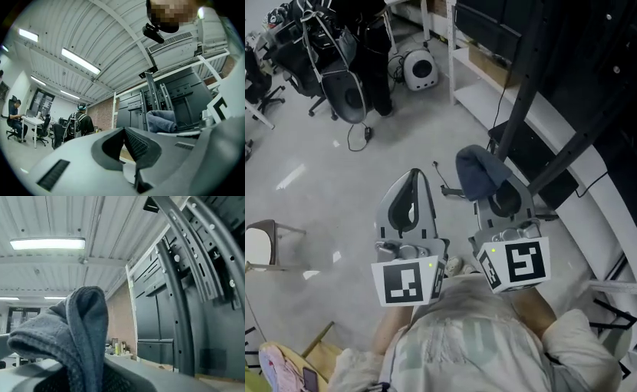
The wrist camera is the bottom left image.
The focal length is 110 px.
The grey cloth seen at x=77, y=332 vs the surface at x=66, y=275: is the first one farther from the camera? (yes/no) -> No.
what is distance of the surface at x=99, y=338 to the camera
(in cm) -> Estimated at 8.3 cm.
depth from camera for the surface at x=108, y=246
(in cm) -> Estimated at 230.8 cm.
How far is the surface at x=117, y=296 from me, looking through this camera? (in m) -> Maybe 3.529 m.
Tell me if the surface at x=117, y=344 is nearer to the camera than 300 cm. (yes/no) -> Yes.
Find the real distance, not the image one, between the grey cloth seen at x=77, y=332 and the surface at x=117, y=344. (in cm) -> roughly 244.6 cm
